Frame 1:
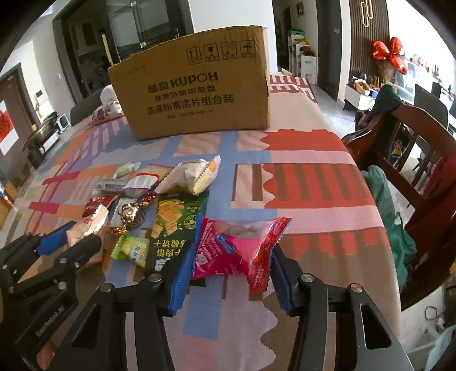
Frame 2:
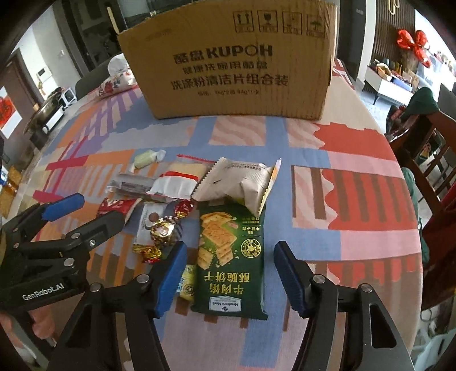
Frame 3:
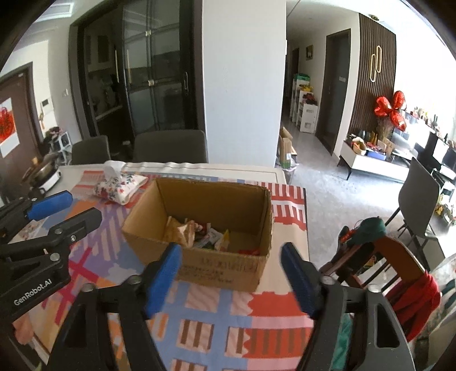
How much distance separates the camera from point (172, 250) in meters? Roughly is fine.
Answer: around 0.10m
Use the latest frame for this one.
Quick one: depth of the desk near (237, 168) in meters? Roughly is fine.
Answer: around 0.66m
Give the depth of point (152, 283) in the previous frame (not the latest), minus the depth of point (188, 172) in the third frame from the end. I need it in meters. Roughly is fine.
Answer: -0.09m
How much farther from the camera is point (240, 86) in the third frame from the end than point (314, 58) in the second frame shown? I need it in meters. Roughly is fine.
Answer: 0.08m
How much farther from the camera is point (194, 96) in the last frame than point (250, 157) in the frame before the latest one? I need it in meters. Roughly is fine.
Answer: 1.08m
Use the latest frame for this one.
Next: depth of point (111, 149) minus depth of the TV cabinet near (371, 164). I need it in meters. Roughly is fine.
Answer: around 0.35m
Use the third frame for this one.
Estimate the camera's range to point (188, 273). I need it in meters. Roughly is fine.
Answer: around 0.28m
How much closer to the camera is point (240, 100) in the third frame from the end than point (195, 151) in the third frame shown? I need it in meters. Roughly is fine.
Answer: 0.51m
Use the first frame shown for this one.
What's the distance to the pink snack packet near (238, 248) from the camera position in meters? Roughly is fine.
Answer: around 0.11m
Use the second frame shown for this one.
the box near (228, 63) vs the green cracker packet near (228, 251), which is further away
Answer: the box
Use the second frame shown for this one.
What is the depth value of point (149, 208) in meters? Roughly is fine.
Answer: around 0.14m
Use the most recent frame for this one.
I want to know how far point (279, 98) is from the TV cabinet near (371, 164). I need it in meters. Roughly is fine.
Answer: around 1.53m
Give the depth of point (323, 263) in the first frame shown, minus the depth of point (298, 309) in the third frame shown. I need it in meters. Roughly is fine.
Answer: -0.16m
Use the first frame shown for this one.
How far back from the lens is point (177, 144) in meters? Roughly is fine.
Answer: around 0.25m
